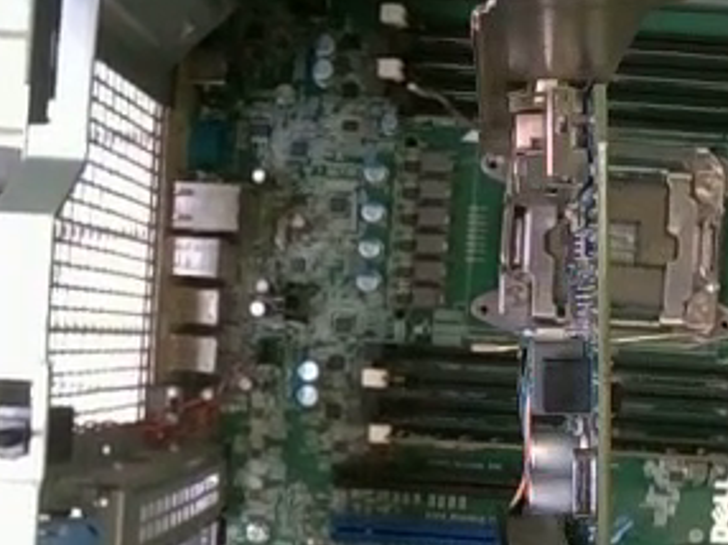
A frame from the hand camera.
which one is more distant the spot at pixel [436, 375] or the spot at pixel [6, 482]
Reply in plain English.
Out of the spot at pixel [436, 375] and the spot at pixel [6, 482], the one further from the camera is the spot at pixel [436, 375].
Looking at this photo, what's the depth of the spot at pixel [540, 278]? Reply in plain English.
Seen from the camera, the spot at pixel [540, 278] lies at a depth of 37.7 centimeters.
Estimate how far the spot at pixel [456, 235] lies from the spot at pixel [439, 383] in the physical scene. Reply in plain English.
Measured point to point, the spot at pixel [439, 383] and the spot at pixel [456, 235] are 5.7 centimeters apart.
please estimate depth for the spot at pixel [456, 235]
Reply in plain English.
The distance between the camera and the spot at pixel [456, 235] comes out to 38.6 centimeters.
From where this photo was taken, how far away is the spot at pixel [199, 182]? Reply in plain English.
Along the camera's viewing axis, the spot at pixel [199, 182] is 37.3 centimeters out.
Find the distance between the spot at pixel [148, 174] and the camera. Reply in plain English.
The scene depth at the spot at pixel [148, 174] is 35.1 centimeters.
How far off is the spot at pixel [436, 375] from the spot at pixel [148, 174]? Reply in plain English.
The actual distance between the spot at pixel [148, 174] and the spot at pixel [436, 375] is close to 12.5 centimeters.
